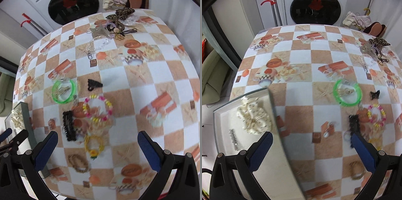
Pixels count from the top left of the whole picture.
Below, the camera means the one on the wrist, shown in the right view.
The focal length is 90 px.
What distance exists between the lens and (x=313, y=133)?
203 mm

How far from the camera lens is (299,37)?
0.313 m

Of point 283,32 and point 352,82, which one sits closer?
point 352,82

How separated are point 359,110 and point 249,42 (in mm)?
968

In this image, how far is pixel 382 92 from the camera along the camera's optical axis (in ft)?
0.740

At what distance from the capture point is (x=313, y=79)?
0.249 meters

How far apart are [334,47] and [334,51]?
1.04 inches

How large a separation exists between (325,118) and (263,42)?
1.211 ft

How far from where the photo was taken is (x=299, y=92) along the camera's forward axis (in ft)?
0.783

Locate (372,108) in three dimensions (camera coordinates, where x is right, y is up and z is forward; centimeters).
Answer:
(19.5, -2.2, 21.2)

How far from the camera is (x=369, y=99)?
0.221 meters

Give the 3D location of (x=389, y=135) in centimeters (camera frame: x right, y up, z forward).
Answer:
(26.2, -10.4, 17.9)

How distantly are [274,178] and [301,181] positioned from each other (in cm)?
6.6

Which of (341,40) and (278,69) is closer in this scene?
(278,69)

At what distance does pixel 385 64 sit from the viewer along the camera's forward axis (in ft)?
0.876

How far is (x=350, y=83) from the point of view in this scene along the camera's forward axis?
239 mm

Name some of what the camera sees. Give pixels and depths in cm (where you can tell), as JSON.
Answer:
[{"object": "white tray", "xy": [226, 123]}, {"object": "green sofa", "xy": [204, 73]}, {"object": "cream scrunchie", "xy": [254, 116], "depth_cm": 18.3}, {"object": "green bangle", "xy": [347, 95]}, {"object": "silver clip", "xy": [233, 139], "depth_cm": 19.4}, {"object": "black hair clip", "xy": [354, 123], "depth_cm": 19.5}]

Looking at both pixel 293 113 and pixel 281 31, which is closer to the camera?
pixel 293 113
